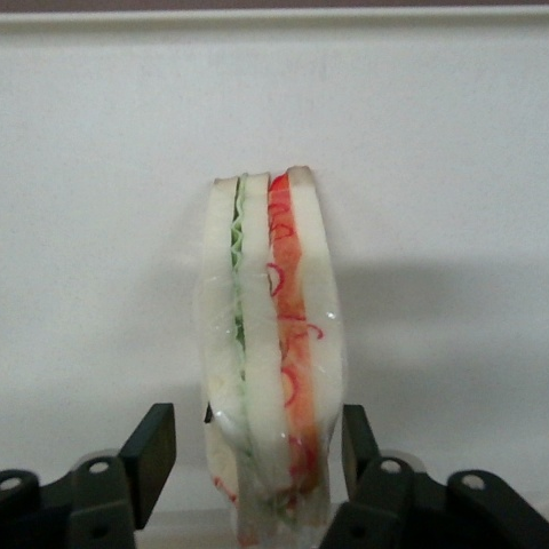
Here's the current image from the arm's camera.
Prompt: How far does the camera sit from the tray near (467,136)?
A) 100 millimetres B) 212 millimetres
Response: B

Prompt: Relative to the hand, does the tray fall on the left or right?
A) left B) right
Response: B

Prompt: Up or down, in the image from the gripper's camera, to point the fingers at the tray?
A) down B) up
Response: B

